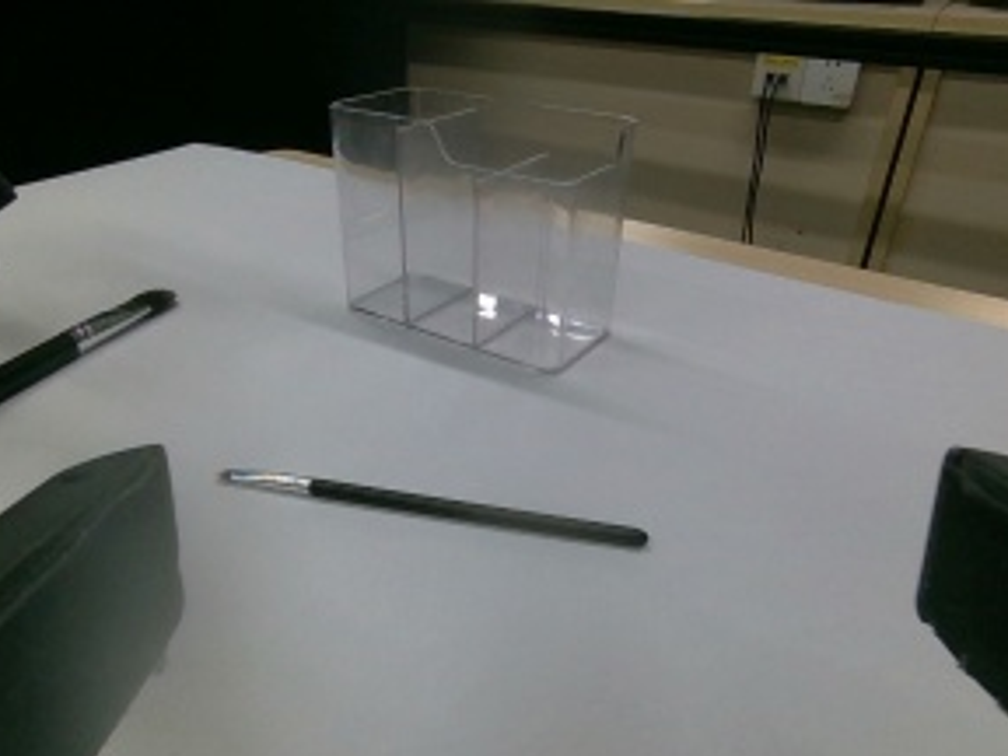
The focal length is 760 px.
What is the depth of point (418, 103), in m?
0.374
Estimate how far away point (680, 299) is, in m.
0.405
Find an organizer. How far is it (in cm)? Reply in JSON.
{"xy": [481, 180], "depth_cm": 30.8}
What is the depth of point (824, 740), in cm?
18.5
